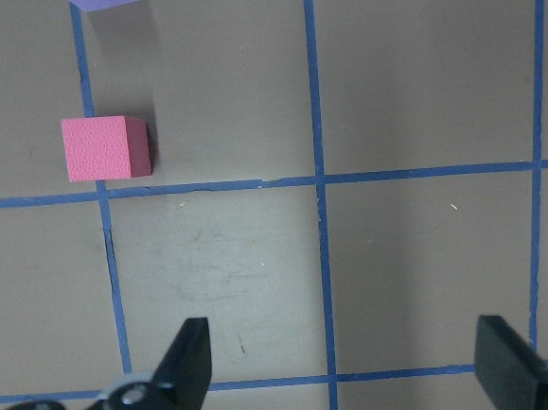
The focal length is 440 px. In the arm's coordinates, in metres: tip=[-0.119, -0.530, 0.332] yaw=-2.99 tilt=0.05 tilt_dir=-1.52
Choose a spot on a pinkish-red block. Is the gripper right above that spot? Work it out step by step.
Pinkish-red block: pixel (106, 147)
Going straight down, the gripper lands at: (326, 206)
Gap right in the picture ≈ -0.209 m
Gap up in the picture ≈ 0.066 m
Picture right, in the arm's axes = (cos(yaw), sin(yaw)) = (cos(-2.99), sin(-2.99)) = (-0.989, -0.151)
Picture up, in the arm's axes = (-sin(yaw), cos(yaw)) = (0.151, -0.989)
Move = gap right × picture right + gap up × picture up = -0.209 × (-0.989, -0.151) + 0.066 × (0.151, -0.989) = (0.217, -0.034) m
New position = tip + move = (-0.119, -0.530) + (0.217, -0.034) = (0.098, -0.564) m
Distance to move = √(0.217² + (-0.034)²) = 0.220 m
Lined up (within 0.02 m)? 0.220 ≥ 0.02, so no
